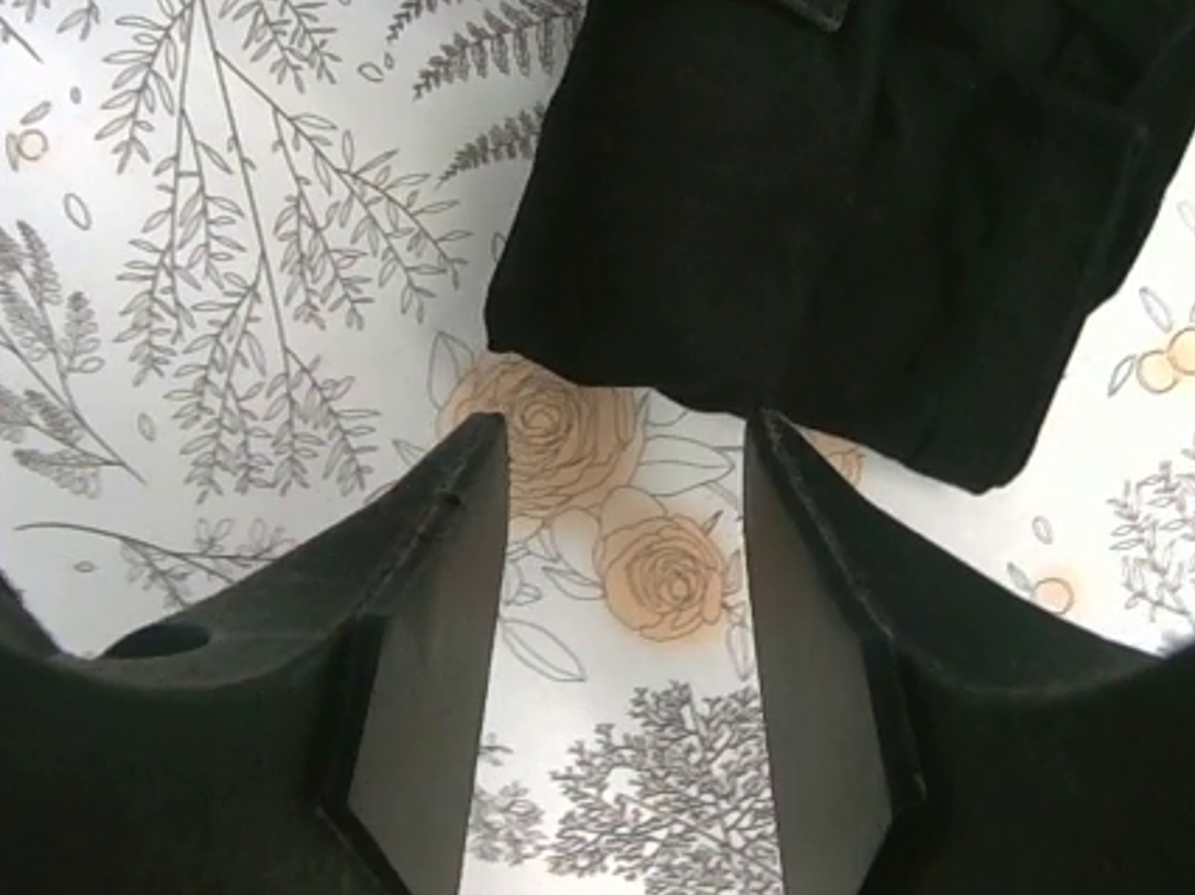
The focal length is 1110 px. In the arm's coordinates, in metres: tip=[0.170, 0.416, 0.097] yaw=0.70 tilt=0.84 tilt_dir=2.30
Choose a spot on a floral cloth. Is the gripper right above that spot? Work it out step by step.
Floral cloth: at (138, 102)
Spot straight below the gripper: (636, 399)
Error right in the image ≈ -0.105 m
Error up in the image ≈ 0.057 m
Image right, in the arm's axes = (cos(yaw), sin(yaw)) = (cos(0.70), sin(0.70)) = (0.765, 0.644)
Image up, in the arm's axes = (-sin(yaw), cos(yaw)) = (-0.644, 0.765)
Move = error right · image right + error up · image up = -0.105 · (0.765, 0.644) + 0.057 · (-0.644, 0.765) = (-0.117, -0.024) m
New position = tip + move = (0.170, 0.416) + (-0.117, -0.024) = (0.053, 0.392) m
Length of the move = √((-0.117)² + (-0.024)²) = 0.119 m
Lined up (within 0.02 m)? 0.119 ≥ 0.02, so no
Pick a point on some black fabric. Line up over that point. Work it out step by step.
Black fabric: at (862, 231)
Spot straight below the gripper: (636, 399)
Error right in the image ≈ 0.042 m
Error up in the image ≈ 0.030 m
Image right, in the arm's axes = (cos(yaw), sin(yaw)) = (cos(0.70), sin(0.70)) = (0.765, 0.644)
Image up, in the arm's axes = (-sin(yaw), cos(yaw)) = (-0.644, 0.765)
Move = error right · image right + error up · image up = 0.042 · (0.765, 0.644) + 0.030 · (-0.644, 0.765) = (0.013, 0.050) m
New position = tip + move = (0.170, 0.416) + (0.013, 0.050) = (0.183, 0.466) m
Length of the move = √(0.013² + 0.050²) = 0.052 m
Lined up before the move (within 0.02 m)? 0.052 ≥ 0.02, so no
